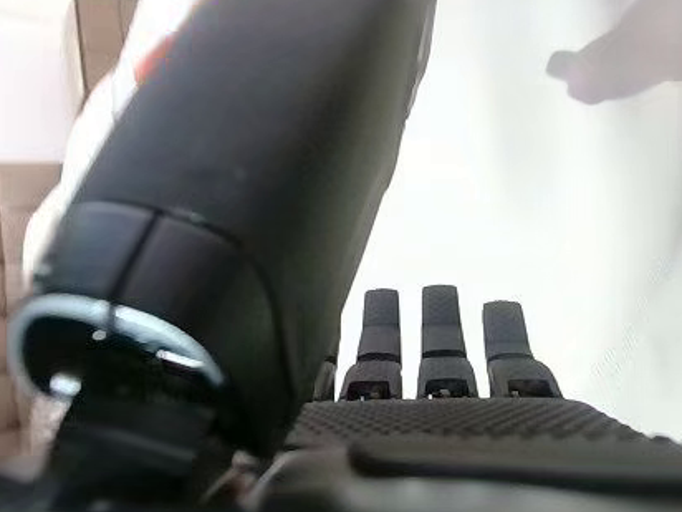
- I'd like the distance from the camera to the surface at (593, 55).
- I'd estimate 35.1 centimeters.
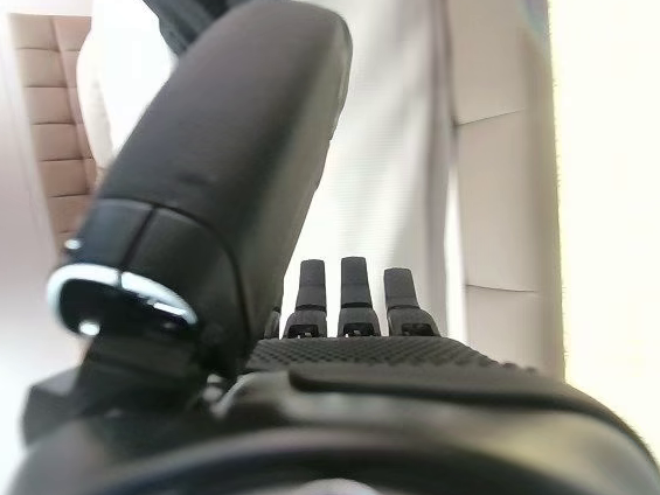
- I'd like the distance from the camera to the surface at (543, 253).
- I'd estimate 50.5 centimeters.
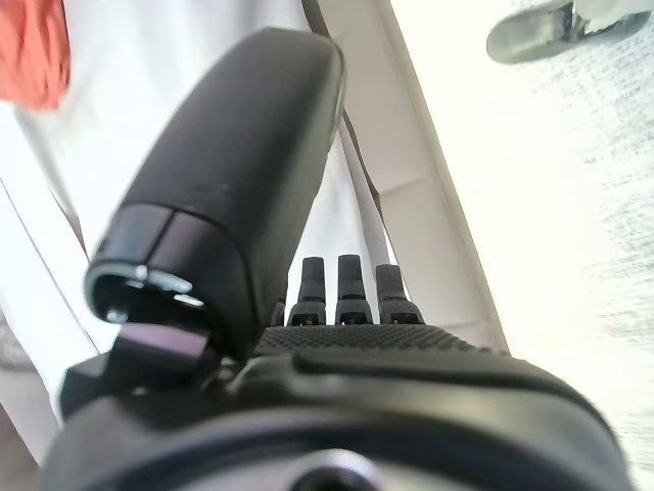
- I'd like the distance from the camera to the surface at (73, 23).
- I'd estimate 44.0 centimeters.
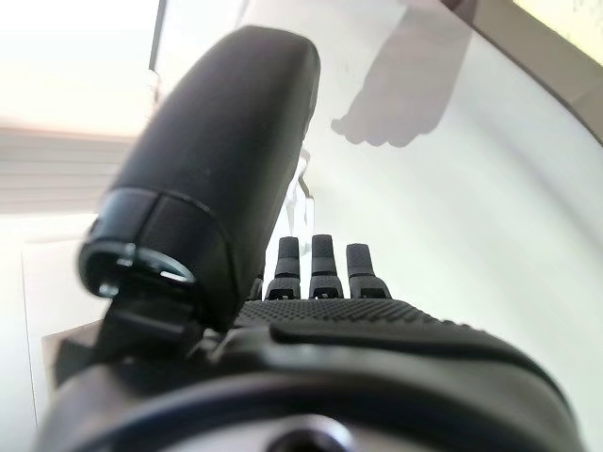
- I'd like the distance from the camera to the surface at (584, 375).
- I'd estimate 22.3 centimeters.
